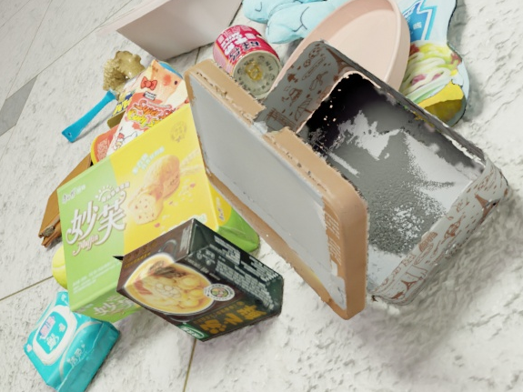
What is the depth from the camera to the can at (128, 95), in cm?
119.0
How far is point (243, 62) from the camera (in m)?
0.958
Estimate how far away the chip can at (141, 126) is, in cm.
108.1
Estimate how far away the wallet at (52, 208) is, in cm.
123.4
